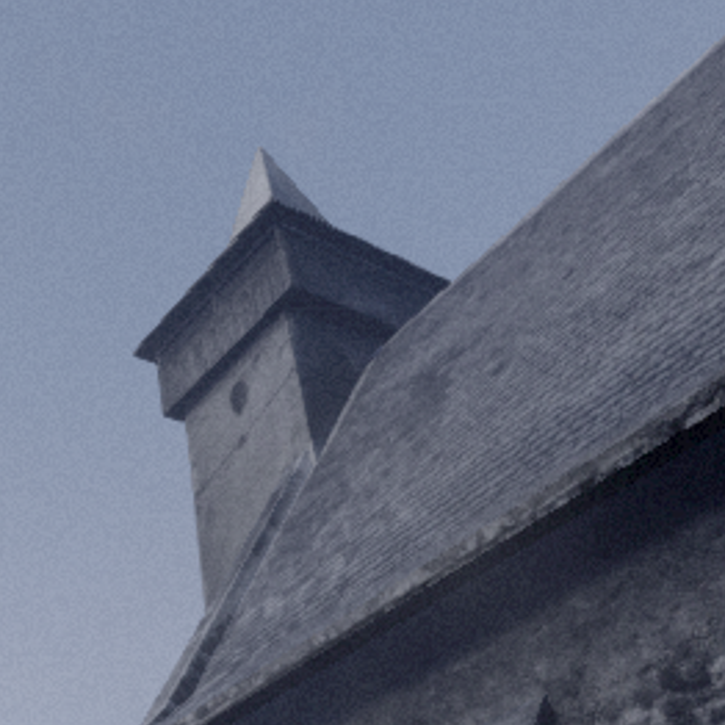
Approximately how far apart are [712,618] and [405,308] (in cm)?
1088

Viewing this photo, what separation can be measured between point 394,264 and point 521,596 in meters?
10.4

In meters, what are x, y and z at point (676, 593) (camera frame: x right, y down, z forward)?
(1.82, 1.35, 5.40)

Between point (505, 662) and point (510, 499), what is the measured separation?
1100 mm

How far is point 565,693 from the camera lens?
19.0ft

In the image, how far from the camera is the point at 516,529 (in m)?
5.67

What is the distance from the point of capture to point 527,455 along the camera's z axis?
22.4 feet

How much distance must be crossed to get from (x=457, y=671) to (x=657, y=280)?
342 cm

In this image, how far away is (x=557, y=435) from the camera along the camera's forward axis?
21.8 feet

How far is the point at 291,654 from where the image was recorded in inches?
270

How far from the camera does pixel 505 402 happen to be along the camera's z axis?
8053 millimetres

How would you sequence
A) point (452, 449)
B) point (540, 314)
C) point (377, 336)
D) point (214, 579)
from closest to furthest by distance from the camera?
point (452, 449) < point (540, 314) < point (214, 579) < point (377, 336)

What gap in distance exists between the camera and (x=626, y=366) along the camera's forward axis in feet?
21.5

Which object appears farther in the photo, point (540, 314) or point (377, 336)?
point (377, 336)

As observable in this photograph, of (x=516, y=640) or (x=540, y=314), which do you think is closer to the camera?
(x=516, y=640)

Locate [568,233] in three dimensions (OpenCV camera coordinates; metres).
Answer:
(2.36, -1.51, 10.44)

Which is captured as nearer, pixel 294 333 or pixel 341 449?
pixel 341 449

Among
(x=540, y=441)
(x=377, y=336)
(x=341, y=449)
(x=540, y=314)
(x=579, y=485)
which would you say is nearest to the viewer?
(x=579, y=485)

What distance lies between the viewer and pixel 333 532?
9338mm

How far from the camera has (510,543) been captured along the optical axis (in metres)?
5.93

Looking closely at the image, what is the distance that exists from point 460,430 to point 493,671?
2680 millimetres

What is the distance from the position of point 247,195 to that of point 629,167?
10.1 m

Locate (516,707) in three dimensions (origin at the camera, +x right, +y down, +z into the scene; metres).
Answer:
(0.99, 2.27, 6.03)
